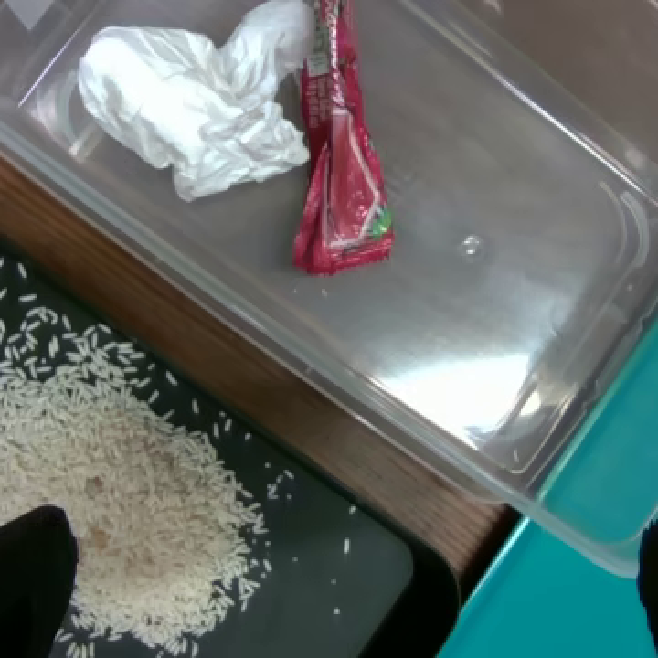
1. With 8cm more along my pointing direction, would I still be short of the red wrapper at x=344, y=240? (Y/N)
Y
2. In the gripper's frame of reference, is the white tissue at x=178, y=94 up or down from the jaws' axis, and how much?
Go 55mm up.
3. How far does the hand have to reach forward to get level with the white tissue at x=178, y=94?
About 165mm.
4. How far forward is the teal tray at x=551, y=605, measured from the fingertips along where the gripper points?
130mm along the approach axis.
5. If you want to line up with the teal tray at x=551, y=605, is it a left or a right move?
For the teal tray at x=551, y=605, it's right.
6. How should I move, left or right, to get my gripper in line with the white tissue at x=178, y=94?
Left, judging by the image.
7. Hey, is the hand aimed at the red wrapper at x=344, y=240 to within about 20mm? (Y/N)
Y
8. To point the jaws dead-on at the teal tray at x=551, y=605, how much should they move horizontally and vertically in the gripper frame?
Move the gripper 93mm right and 176mm down.
